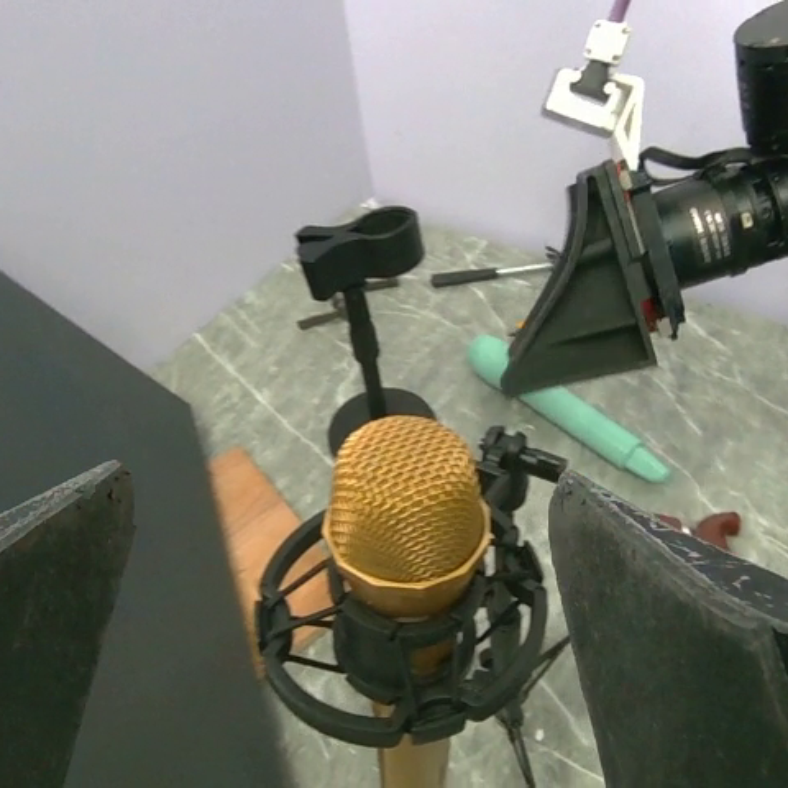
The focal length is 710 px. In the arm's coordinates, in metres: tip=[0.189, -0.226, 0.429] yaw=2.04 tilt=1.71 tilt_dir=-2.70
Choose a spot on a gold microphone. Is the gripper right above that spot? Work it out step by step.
Gold microphone: pixel (404, 499)
Spot straight below the gripper: (393, 690)
Error right in the image ≈ 0.010 m
Error up in the image ≈ 0.024 m
Image right, in the arm's axes = (cos(yaw), sin(yaw)) = (cos(2.04), sin(2.04)) = (-0.452, 0.892)
Image up, in the arm's axes = (-sin(yaw), cos(yaw)) = (-0.892, -0.452)
Move = error right × image right + error up × image up = 0.010 × (-0.452, 0.892) + 0.024 × (-0.892, -0.452) = (-0.026, -0.002) m
New position = tip + move = (0.189, -0.226) + (-0.026, -0.002) = (0.163, -0.228) m
Length of the move = √((-0.026)² + (-0.002)²) = 0.026 m
Lined up (within 0.02 m)? 0.026 ≥ 0.02, so no
